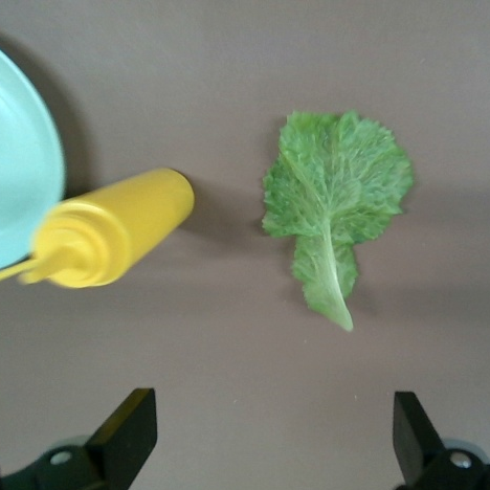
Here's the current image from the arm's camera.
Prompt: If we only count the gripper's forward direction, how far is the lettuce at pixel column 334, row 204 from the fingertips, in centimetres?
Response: I'd say 16.4 cm.

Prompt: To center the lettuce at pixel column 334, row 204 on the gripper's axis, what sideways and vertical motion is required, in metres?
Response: You'd move 0.035 m to the right and 0.079 m up.

